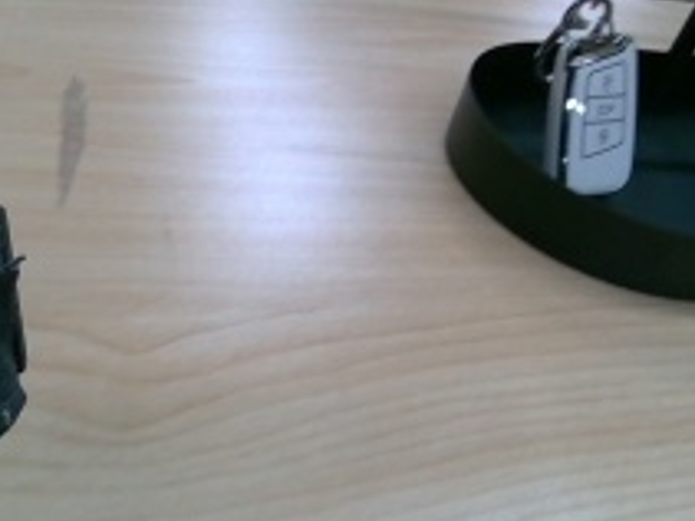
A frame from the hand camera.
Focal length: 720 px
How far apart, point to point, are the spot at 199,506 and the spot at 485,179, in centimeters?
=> 17.5
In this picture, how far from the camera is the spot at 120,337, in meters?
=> 0.199
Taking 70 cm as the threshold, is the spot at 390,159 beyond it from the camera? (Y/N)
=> N
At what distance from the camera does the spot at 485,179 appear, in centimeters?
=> 28.8
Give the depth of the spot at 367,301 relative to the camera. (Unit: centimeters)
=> 23.6
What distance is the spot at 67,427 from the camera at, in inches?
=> 6.9
